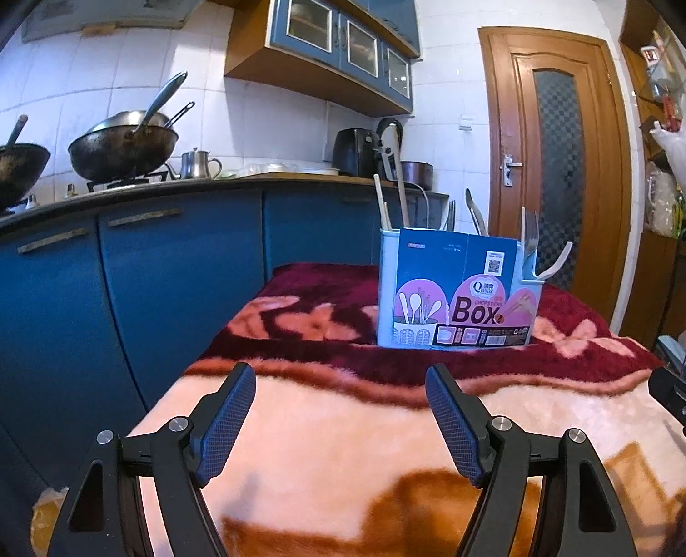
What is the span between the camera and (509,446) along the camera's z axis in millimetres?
58

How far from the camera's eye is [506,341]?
0.269 m

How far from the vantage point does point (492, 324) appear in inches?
10.28

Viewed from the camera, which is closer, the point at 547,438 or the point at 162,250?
the point at 547,438

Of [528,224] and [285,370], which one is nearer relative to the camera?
[285,370]

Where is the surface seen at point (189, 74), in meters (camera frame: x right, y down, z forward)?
(-0.604, -0.821, 0.765)

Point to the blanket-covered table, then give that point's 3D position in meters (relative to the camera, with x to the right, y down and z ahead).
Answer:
(340, 436), at (-0.002, 0.103, 0.163)

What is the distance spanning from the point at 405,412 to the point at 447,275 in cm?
13.2

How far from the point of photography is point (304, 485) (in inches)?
4.88

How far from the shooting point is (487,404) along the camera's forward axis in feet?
0.595

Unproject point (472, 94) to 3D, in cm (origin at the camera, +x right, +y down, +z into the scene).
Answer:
(75.7, -110.1, 126.6)

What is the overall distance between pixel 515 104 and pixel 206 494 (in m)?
1.810

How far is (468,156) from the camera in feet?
4.606

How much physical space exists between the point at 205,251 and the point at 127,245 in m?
0.172

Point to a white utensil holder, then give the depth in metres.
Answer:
[458, 295], 0.254 metres

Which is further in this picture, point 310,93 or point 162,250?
point 310,93

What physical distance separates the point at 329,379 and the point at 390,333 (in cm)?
8.9

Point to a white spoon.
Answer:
(556, 261)

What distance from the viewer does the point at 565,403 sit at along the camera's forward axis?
0.538 ft

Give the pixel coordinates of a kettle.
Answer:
[197, 164]

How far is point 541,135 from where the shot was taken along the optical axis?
1085 mm
